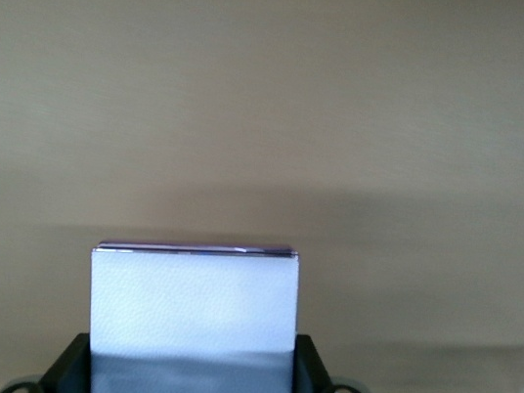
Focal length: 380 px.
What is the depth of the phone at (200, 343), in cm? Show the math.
Real size ≈ 7.3 cm
Opposite edges: (91, 342), (293, 345)
Size in pixels = √((293 − 91)² + (345 − 342)²) = 202 px
Depth = focal length × real size / size in pixels = 380 × 7.3 / 202 = 13.7 cm
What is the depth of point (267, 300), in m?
0.134
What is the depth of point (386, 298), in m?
0.230
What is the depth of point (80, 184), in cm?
21.5
